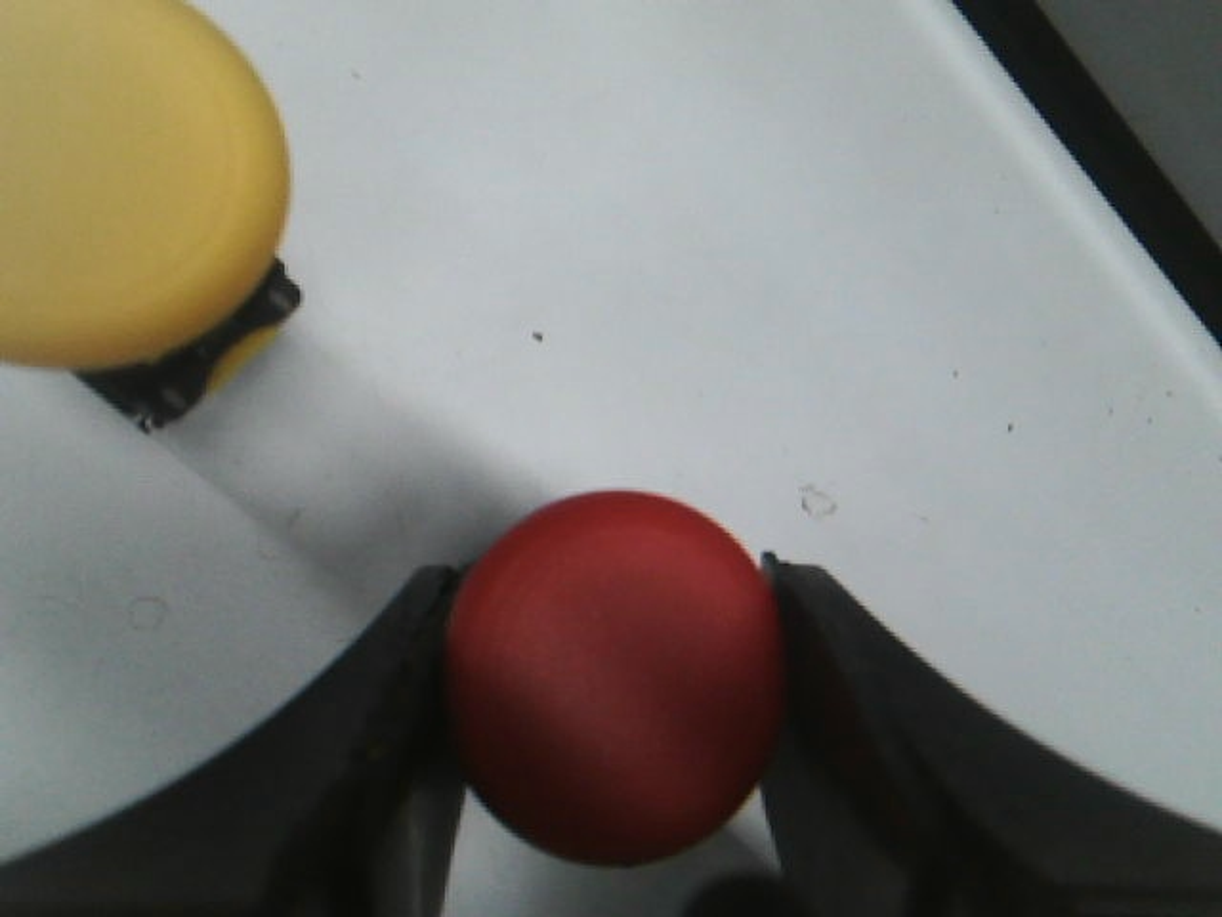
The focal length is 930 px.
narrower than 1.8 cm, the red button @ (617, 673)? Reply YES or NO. NO
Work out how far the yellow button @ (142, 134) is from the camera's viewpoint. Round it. 8 cm
